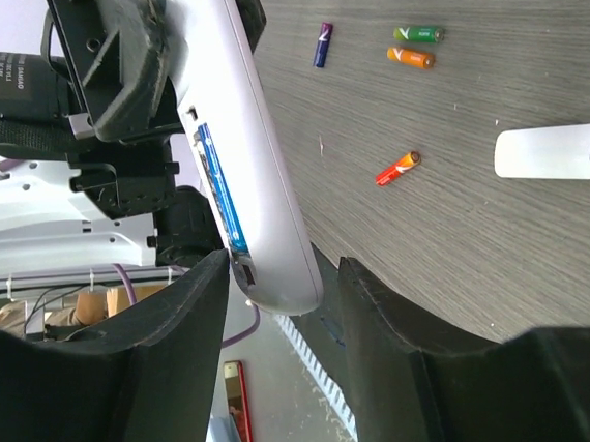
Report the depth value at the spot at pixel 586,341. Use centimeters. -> Roughly 3.5 centimeters
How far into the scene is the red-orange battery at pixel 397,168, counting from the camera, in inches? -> Roughly 12.0 inches
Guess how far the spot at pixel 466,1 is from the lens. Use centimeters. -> Roughly 25.9 centimeters
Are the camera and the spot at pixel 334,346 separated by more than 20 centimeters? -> Yes
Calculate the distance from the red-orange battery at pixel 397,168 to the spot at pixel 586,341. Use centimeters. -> Roughly 28.0 centimeters
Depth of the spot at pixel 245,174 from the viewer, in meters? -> Roughly 0.116 meters
